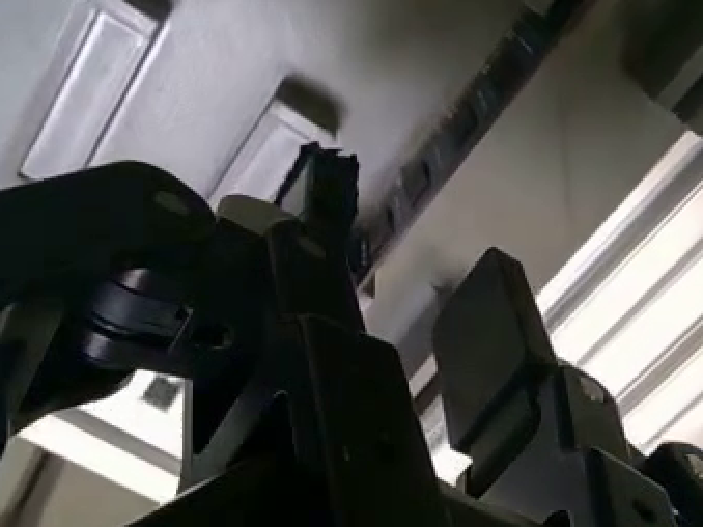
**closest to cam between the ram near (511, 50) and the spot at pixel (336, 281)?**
Going with the spot at pixel (336, 281).

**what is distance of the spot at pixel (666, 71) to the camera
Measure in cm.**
Approximately 17.9cm.

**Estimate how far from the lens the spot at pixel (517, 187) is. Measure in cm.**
Around 20.9cm.

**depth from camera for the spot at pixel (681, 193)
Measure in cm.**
Looks like 21.7cm.

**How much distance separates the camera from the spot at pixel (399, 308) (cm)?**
The camera is 22.5cm from the spot at pixel (399, 308).

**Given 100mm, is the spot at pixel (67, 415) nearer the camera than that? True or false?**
false

